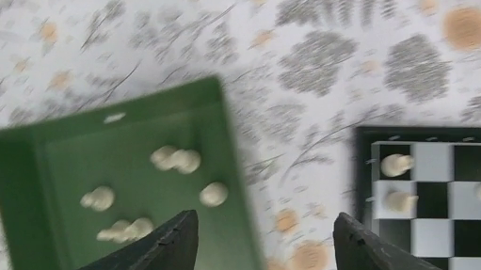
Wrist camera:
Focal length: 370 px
If you kept only the pixel columns with index above width / 2, would the part of the green tray near <46, 164> still be visible?
[A] yes
[B] no
-> B
Trimming one side off the image so that the black-and-white checkered chessboard near <475, 239> stays in, which side goes, the left or right?
[A] left
[B] right
-> A
